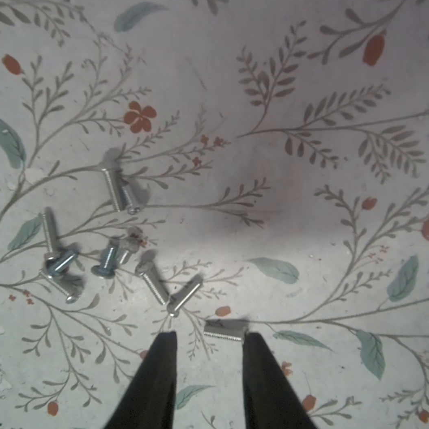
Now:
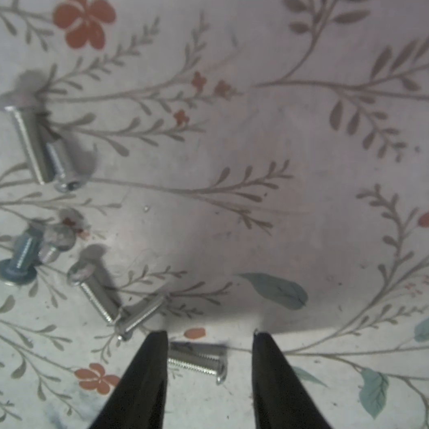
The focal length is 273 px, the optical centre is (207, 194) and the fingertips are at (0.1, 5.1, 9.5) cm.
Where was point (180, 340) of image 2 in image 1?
[213, 318]
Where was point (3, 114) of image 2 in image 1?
[97, 174]
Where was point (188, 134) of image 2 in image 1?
[202, 170]
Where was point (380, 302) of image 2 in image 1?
[353, 270]
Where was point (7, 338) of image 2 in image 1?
[93, 329]
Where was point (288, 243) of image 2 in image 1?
[276, 233]
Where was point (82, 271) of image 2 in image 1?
[144, 267]
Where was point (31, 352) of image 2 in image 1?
[109, 339]
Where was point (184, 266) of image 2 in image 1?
[209, 258]
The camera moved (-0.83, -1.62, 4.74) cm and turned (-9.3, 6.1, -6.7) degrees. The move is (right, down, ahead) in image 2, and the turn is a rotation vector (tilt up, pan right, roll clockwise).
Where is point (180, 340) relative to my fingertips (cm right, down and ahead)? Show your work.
Match in image 1: (213, 318)
Lens distortion: small
Corrected for the turn = (213, 318) rotated by (9.3, -6.1, 6.7) degrees = (173, 267)
Disparity in y = 267 - 340 = -73 px
Pixels from centre = 267 - 194 = 73 px
Depth = (focal length · move down - pixels from centre · move ahead) / disparity = (273 · (-1.62) - 73 · 4.74) / (-73) = (-442.26 - 346.02) / (-73) = -788.28 / (-73) = 10.8 cm
Right of the camera ≈ -1.1 cm
Down from the camera ≈ 5.4 cm
From the fingertips = (right, down, depth) - fingertips = (-1.1, 5.4, 10.8) - (0.1, 5.1, 9.5) = (-1.2, 0.3, 1.3) cm
Is that point where the fingertips would close? maybe
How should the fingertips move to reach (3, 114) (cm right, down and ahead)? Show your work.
Match in image 1: (97, 174)
Lens distortion: small
Corrected for the turn = (97, 174) rotated by (9.3, -6.1, 6.7) degrees = (64, 111)
Disparity in x = 64 - 3 = 61 px
Pixels from centre = 64 - 207 = -143 px
Depth = (focal length · move right - pixels from centre · move ahead) / disparity = (273 · (-0.83) - (-143) · 4.74) / 61 = (-226.59 - (-677.82)) / 61 = 451.23 / 61 = 7.4 cm
Right of the camera ≈ -5.5 cm
Down from the camera ≈ -2.0 cm
From the fingertips = (right, down, depth) - fingertips = (-5.5, -2.0, 7.4) - (0.1, 5.1, 9.5) = (-5.6, -7.1, -2.1) cm
Is that point where the fingertips would close? no
